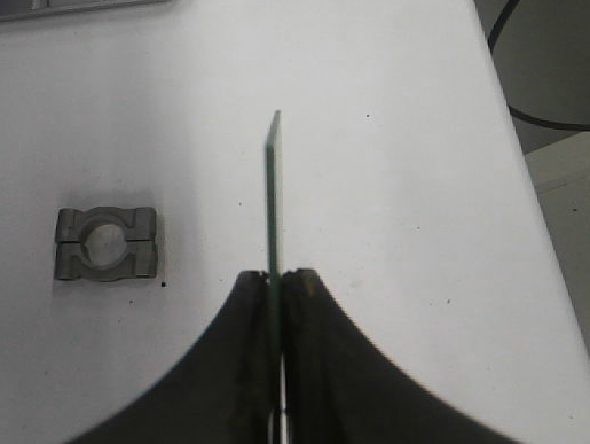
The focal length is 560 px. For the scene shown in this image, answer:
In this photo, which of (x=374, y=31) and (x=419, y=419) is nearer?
(x=419, y=419)

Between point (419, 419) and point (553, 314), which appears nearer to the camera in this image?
point (419, 419)

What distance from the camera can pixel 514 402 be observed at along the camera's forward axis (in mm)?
289

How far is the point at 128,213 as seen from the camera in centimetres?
30.2

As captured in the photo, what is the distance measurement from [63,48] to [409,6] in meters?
0.218

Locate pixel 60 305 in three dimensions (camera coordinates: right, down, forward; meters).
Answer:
(-0.125, 0.044, 0.300)

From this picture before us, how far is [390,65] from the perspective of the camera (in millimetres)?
338

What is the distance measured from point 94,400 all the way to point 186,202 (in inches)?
4.38

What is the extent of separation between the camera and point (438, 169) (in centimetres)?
32.1

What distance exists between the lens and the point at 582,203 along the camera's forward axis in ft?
2.205

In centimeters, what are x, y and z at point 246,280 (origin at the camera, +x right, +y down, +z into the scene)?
(-1.0, 1.2, 11.7)

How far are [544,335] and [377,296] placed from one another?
0.085 m

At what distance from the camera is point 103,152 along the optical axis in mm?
323

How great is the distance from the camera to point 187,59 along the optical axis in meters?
0.340

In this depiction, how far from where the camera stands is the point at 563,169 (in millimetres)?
718

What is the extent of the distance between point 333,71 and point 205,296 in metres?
0.153

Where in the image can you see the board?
(274,208)

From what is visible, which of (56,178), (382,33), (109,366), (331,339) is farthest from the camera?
(382,33)
